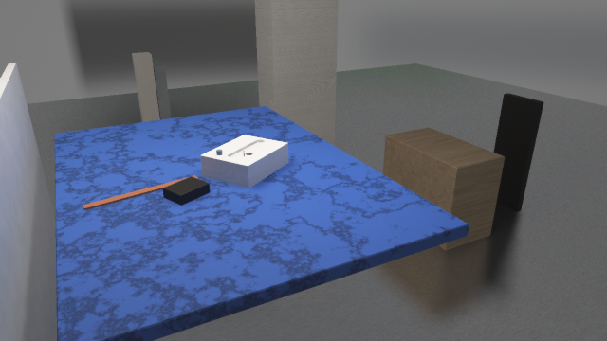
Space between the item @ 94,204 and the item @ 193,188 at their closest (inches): 0.9 in
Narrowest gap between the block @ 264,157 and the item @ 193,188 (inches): 2.2 in
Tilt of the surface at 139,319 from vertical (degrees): 90°
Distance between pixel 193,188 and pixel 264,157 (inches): 7.6 in
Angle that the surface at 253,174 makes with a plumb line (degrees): 0°
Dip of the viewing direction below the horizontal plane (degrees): 23°
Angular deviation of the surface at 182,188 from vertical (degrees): 89°
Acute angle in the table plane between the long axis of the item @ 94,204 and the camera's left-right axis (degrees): 37°
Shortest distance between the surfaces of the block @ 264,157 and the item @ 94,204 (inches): 0.6 in
